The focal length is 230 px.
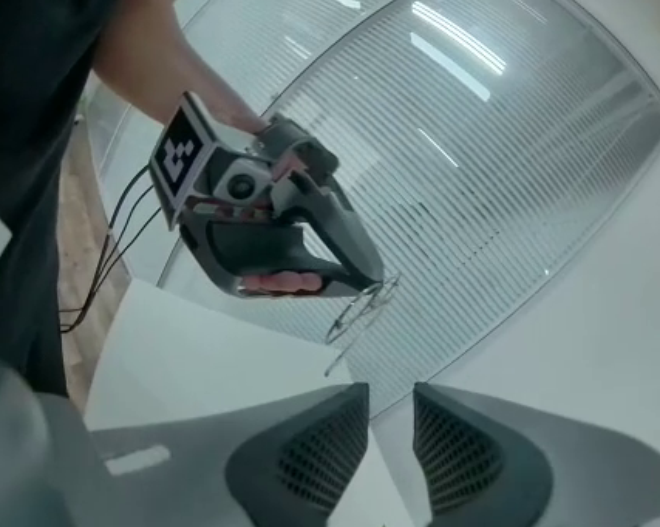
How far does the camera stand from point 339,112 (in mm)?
681

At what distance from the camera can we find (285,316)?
0.810 metres

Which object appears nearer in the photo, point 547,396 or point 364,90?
point 547,396

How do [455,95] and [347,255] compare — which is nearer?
[347,255]

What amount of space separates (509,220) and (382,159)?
42.6 cm

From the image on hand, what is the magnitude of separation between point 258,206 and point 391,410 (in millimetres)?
774

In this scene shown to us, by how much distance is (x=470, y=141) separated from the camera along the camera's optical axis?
556 mm

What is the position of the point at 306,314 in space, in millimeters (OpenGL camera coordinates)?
(-80, -168, -783)

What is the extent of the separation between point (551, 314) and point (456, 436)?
0.679m

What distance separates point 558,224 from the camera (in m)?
0.489

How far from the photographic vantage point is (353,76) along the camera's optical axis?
0.646 metres

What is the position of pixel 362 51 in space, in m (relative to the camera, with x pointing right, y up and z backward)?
(0.065, 0.698, -0.617)

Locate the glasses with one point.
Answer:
(362, 306)

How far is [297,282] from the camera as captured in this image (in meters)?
0.180

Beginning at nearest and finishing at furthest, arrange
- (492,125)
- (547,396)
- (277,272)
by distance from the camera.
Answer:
(277,272)
(547,396)
(492,125)

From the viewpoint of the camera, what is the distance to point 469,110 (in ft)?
1.774

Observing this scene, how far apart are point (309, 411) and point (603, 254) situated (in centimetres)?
82.5

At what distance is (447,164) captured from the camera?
1.937 ft
